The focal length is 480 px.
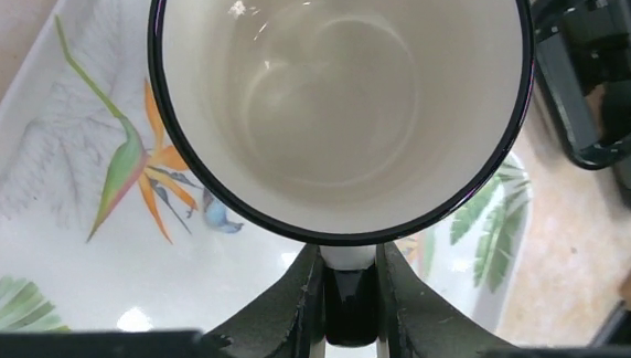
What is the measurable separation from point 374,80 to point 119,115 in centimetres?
13.5

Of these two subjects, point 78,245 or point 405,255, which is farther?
point 405,255

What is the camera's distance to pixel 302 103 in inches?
5.51

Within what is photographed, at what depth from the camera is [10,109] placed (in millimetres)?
195

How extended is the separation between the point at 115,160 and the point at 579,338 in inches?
15.36

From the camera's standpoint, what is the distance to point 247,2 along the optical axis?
0.423 ft

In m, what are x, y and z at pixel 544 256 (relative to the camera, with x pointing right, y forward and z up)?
(0.185, 0.369, -0.063)

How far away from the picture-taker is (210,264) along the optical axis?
0.796ft

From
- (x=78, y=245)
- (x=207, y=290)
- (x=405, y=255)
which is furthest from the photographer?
(x=405, y=255)

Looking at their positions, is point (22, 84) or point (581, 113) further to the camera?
point (581, 113)

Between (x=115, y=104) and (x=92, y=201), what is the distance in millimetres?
45

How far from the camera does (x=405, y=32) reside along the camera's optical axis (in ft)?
0.45

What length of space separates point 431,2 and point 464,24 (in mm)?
12

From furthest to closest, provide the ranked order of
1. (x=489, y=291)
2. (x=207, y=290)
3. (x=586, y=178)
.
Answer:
(x=586, y=178) → (x=489, y=291) → (x=207, y=290)

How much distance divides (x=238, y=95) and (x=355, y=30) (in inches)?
1.54

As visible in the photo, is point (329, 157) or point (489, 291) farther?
point (489, 291)

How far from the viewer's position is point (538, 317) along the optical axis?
367 millimetres

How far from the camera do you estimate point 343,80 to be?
14.1 centimetres

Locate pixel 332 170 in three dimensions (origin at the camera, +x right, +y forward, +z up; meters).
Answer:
(0.005, 0.138, 0.002)

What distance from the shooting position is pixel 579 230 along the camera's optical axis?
389mm

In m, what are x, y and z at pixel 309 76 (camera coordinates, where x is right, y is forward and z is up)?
(-0.001, 0.140, 0.030)

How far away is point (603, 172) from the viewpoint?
1.321ft

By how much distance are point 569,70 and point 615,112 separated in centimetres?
6.3
